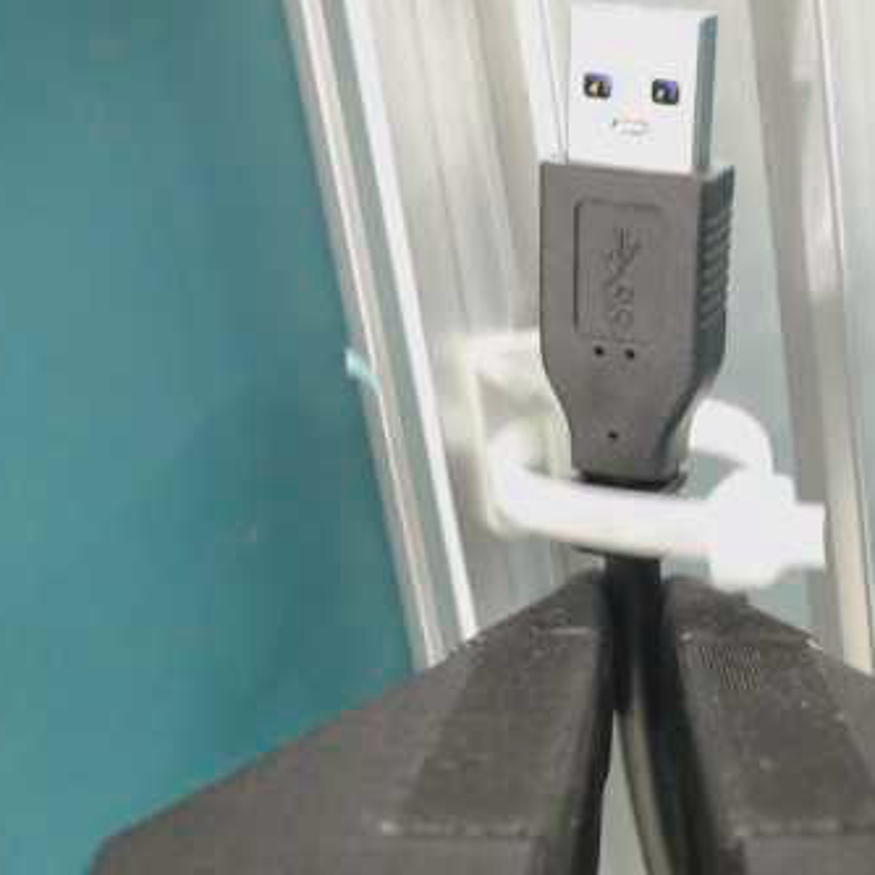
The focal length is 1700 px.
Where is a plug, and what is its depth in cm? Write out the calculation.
Position in the image: (637, 208)
Opposite edges: (636, 6), (636, 483)
Apparent size = 483 − 6 = 477 px
Physical size ≈ 4.1 cm
Depth = focal length × physical size ÷ apparent size = 1700 × 4.1 ÷ 477 = 14.6 cm
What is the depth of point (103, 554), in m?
0.189
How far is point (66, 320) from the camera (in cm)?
18.0
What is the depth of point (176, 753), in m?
0.200
